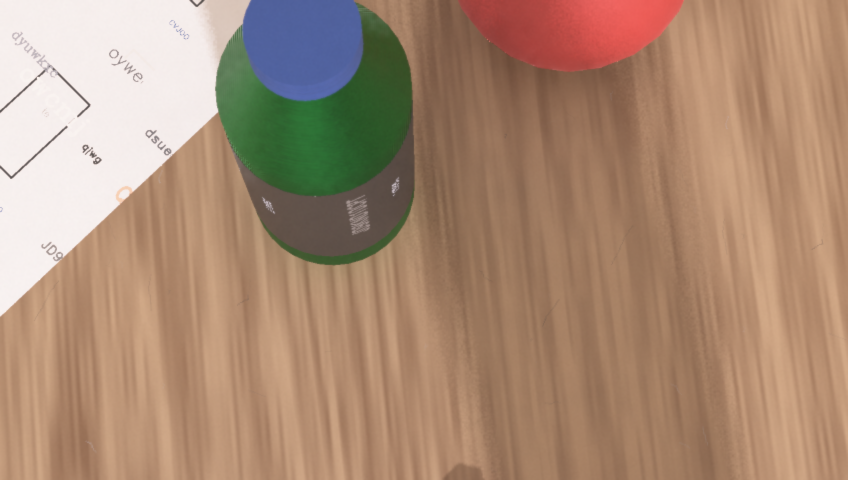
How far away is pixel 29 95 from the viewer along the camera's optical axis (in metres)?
0.635

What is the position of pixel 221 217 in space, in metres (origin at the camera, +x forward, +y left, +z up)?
(0.626, 0.068, 0.008)

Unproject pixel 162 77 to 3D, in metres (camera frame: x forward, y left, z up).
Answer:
(0.637, 0.089, 0.055)

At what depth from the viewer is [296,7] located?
47.1cm

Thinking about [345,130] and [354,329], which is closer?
[345,130]

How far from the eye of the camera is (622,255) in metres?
0.623

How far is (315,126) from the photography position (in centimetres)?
49.3

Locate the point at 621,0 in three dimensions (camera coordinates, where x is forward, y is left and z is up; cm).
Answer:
(57.6, -6.1, 7.4)

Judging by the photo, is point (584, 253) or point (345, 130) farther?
point (584, 253)

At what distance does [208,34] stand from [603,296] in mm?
162

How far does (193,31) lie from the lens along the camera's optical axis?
0.640m

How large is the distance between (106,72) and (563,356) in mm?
183

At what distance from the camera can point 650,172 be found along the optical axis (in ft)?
2.065

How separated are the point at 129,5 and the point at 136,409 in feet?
0.458

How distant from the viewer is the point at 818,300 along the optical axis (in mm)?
620

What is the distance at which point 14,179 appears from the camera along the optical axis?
0.629m

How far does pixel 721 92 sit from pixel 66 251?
0.746ft

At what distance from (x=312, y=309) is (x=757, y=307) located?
0.484 ft

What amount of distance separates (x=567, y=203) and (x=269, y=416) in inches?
4.80

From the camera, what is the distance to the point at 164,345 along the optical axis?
61.7 cm

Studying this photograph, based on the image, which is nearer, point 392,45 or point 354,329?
point 392,45
